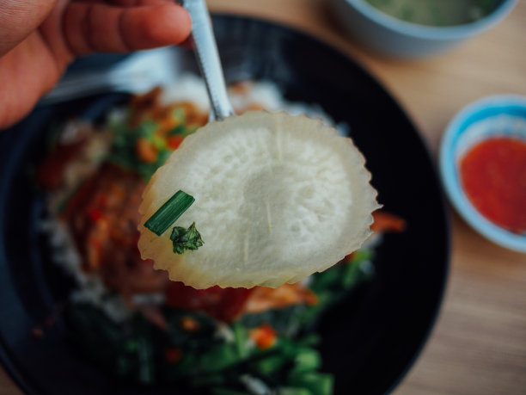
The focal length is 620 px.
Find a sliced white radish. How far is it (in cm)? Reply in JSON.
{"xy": [262, 200], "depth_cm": 15.4}
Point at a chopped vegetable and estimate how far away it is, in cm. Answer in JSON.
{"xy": [169, 212], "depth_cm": 14.9}
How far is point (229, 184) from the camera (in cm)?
15.4
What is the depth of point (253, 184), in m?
0.155
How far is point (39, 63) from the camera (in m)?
0.228
